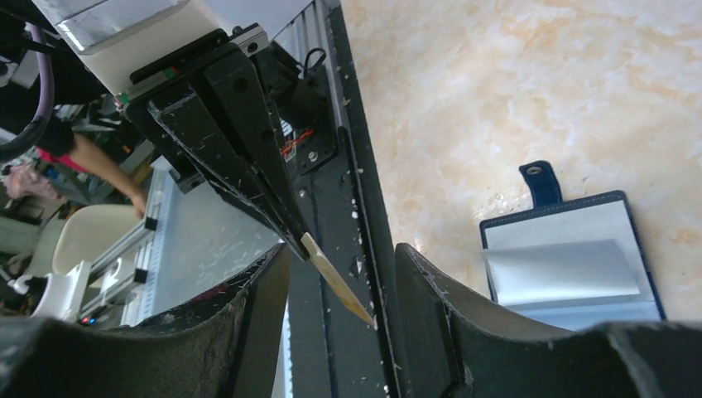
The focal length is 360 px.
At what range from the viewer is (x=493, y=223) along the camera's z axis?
0.293m

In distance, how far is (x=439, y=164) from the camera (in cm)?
37.0

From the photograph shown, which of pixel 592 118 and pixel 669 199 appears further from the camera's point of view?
pixel 592 118

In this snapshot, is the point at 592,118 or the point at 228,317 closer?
the point at 228,317

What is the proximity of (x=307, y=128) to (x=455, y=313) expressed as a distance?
471mm

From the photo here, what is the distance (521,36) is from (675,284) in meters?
0.265

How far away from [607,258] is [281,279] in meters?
0.217

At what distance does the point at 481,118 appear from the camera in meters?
0.359

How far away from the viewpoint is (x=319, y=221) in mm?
452

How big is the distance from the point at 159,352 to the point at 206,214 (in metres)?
0.638

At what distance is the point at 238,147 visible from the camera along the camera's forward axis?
193mm

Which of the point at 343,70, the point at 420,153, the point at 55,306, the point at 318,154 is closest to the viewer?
the point at 420,153

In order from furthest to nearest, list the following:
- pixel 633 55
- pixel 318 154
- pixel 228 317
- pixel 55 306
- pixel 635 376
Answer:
pixel 55 306 > pixel 318 154 > pixel 633 55 > pixel 228 317 > pixel 635 376

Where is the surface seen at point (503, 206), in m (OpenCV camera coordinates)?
(0.132, 0.005, 0.310)

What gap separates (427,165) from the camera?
379mm

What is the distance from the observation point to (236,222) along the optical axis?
56.7 centimetres

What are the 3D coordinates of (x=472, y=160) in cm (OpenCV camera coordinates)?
(11.7, -4.0, 34.7)

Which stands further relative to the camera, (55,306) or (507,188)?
(55,306)

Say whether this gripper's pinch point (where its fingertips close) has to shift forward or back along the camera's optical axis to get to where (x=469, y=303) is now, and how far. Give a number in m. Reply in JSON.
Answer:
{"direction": "back", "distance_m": 0.064}

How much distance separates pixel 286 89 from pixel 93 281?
0.717 metres

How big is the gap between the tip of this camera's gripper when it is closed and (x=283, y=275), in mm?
27

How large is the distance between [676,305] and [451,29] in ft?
1.167

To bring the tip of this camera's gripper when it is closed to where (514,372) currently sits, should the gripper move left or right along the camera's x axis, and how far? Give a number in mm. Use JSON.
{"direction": "right", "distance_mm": 26}

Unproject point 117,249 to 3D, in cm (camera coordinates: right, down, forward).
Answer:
(-53.1, 11.0, 80.3)

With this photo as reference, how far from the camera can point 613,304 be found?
0.757ft

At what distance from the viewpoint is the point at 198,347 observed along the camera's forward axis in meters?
0.058

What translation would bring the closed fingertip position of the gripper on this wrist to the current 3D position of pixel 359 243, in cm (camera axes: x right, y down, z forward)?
(1.3, 2.6, 24.9)
